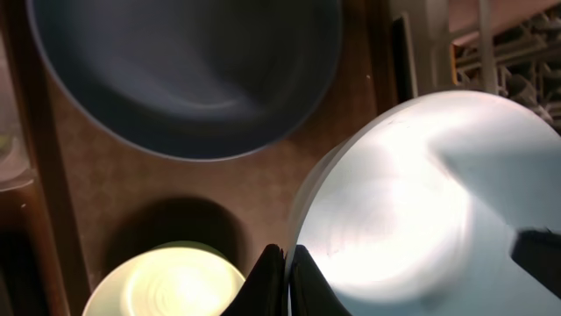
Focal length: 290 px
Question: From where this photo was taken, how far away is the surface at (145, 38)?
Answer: I'd say 0.224m.

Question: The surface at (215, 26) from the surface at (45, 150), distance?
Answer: Around 0.162m.

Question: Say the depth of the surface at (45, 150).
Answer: I'd estimate 0.212m.

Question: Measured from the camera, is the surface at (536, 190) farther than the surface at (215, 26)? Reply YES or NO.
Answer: NO.

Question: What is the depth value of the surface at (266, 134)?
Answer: Roughly 0.215m from the viewpoint.

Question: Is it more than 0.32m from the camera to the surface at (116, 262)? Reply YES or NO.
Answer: NO.

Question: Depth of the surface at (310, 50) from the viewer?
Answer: The surface at (310, 50) sits about 0.233m away.

